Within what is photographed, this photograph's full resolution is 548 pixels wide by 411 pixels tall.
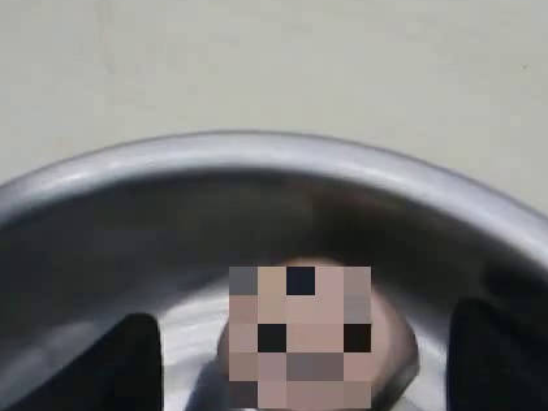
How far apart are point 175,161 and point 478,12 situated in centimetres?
10.0

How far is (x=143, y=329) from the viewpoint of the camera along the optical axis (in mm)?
107

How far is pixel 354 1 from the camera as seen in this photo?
0.18m

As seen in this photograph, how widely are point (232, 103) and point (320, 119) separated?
0.03 meters

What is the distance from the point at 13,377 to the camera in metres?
0.14

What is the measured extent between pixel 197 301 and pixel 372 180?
0.06m

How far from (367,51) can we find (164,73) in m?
0.06

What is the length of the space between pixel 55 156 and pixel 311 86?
7.1 cm

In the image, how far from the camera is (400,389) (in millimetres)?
129

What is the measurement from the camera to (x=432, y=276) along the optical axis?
12.0 centimetres

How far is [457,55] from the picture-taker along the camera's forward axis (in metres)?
0.17

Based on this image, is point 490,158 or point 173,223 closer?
point 173,223

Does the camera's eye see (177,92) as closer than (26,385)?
No

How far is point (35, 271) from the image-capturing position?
0.13 m

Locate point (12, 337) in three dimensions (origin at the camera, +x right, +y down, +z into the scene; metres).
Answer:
(-0.055, 0.028, 0.135)

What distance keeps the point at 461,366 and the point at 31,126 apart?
13.0 centimetres

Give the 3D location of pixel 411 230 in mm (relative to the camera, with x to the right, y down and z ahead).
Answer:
(24, 5, 114)

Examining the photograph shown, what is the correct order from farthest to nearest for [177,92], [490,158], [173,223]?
[177,92] > [490,158] > [173,223]

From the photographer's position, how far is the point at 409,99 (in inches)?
6.46

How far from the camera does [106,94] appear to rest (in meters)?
0.18

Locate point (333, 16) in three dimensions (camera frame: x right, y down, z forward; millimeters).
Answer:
(17, -53, 179)

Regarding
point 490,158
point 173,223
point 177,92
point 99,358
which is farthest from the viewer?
point 177,92

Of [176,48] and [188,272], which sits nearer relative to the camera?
[188,272]
